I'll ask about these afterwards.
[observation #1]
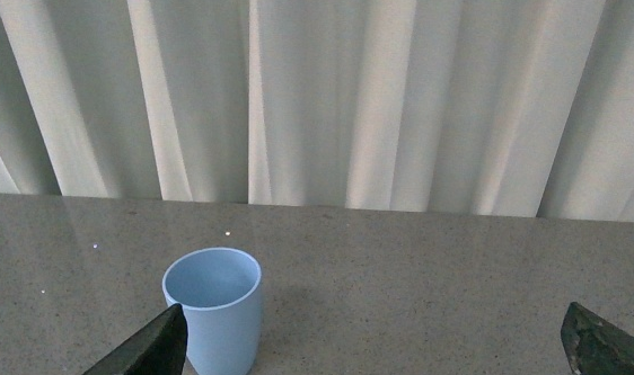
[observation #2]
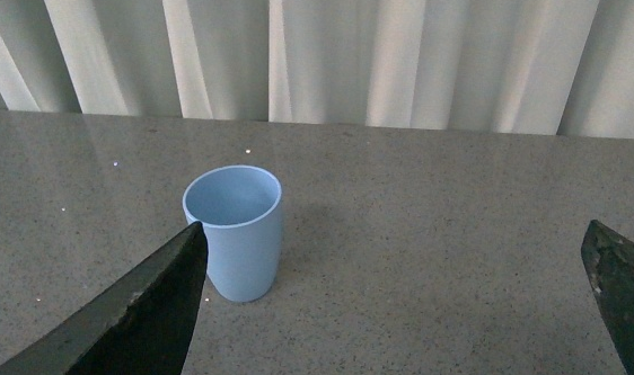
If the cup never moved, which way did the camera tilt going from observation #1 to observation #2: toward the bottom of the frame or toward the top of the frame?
toward the bottom of the frame
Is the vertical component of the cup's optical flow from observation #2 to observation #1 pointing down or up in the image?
down
